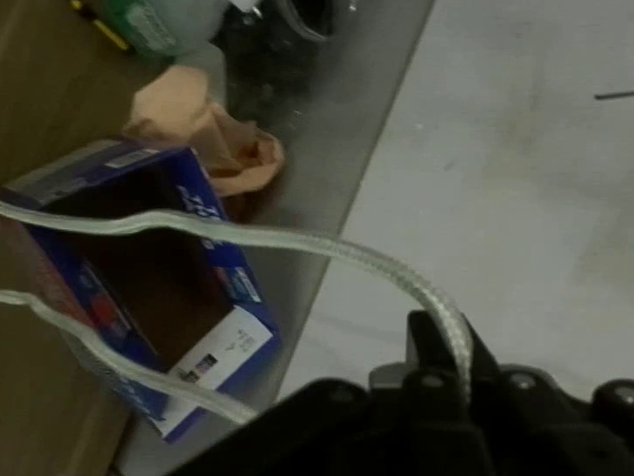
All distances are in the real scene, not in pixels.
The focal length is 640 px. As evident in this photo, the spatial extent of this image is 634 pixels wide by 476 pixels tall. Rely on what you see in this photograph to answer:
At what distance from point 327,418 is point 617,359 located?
1.519ft

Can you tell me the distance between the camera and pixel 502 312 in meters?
0.57

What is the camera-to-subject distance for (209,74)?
0.77m

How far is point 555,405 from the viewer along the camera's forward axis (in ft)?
0.39

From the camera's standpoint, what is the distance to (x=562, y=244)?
1.866ft

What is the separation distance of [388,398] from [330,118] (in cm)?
72.1

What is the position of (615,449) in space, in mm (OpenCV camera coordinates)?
(46, 32, 96)

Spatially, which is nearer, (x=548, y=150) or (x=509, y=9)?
(x=548, y=150)

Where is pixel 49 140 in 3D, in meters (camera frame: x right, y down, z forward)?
(-0.313, -0.114, 0.757)

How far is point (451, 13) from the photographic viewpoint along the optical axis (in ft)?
2.50

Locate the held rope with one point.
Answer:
(287, 239)

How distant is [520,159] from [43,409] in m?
0.63

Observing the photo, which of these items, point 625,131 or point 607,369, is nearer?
point 607,369

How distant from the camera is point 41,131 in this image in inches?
29.58

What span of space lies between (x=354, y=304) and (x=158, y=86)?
0.34 meters

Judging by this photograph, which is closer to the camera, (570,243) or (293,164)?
(570,243)

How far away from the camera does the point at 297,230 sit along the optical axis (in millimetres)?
782

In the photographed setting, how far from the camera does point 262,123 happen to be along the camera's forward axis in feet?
2.94
